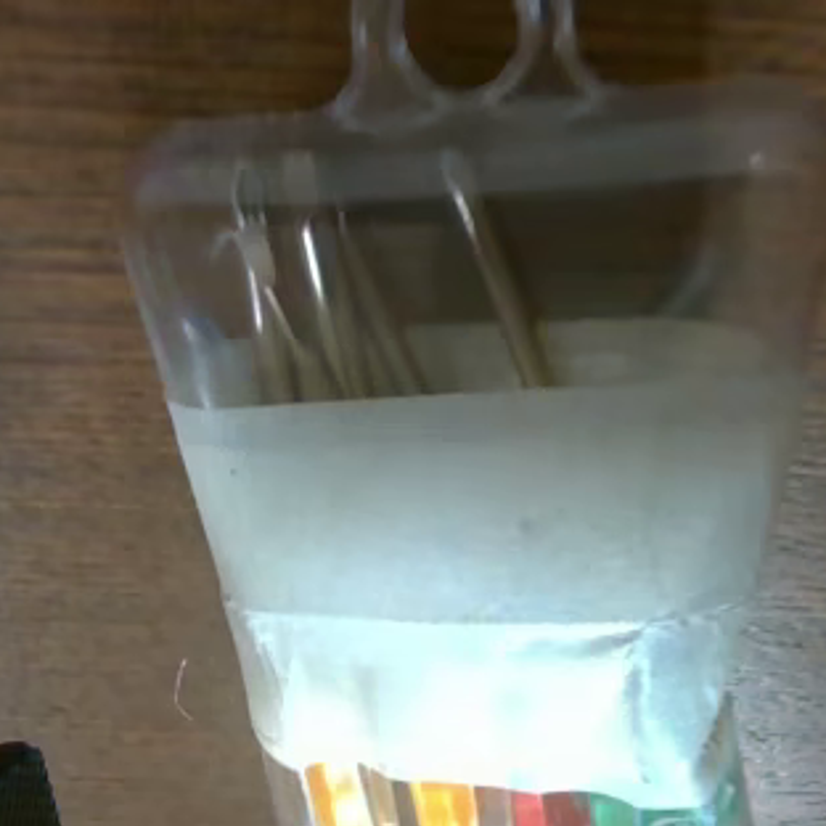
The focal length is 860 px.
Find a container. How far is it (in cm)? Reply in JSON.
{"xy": [483, 724], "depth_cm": 9.9}
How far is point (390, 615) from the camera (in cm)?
9.2
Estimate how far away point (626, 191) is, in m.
0.081
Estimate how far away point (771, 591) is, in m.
0.133
